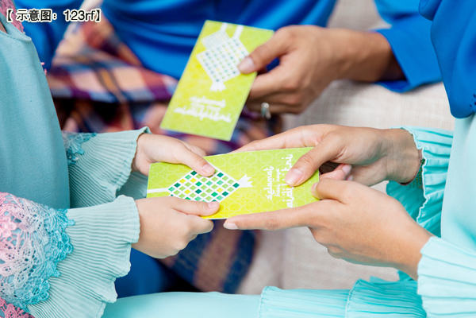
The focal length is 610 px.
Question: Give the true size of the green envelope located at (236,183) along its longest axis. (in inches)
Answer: 6.3

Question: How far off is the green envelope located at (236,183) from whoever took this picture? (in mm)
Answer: 569

